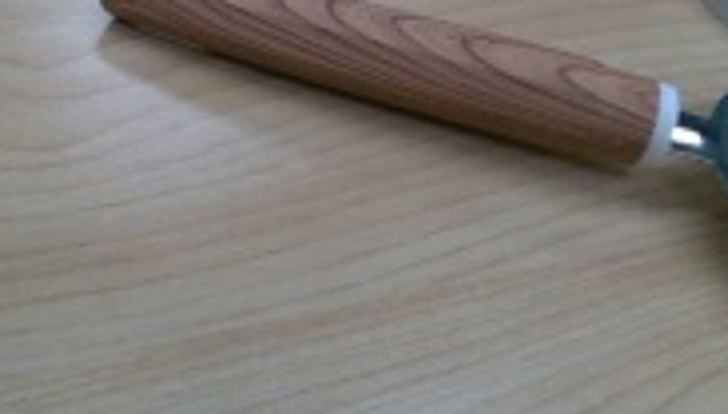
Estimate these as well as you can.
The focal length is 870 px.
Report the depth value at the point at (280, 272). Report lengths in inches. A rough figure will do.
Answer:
Around 6 inches.
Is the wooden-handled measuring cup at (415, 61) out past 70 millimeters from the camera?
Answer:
yes
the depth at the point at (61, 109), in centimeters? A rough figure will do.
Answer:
It's about 17 centimeters away.
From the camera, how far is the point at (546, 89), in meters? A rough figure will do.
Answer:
It's roughly 0.18 meters from the lens.
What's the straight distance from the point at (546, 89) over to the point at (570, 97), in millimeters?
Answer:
I'd say 5 millimeters.
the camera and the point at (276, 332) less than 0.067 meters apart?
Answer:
no
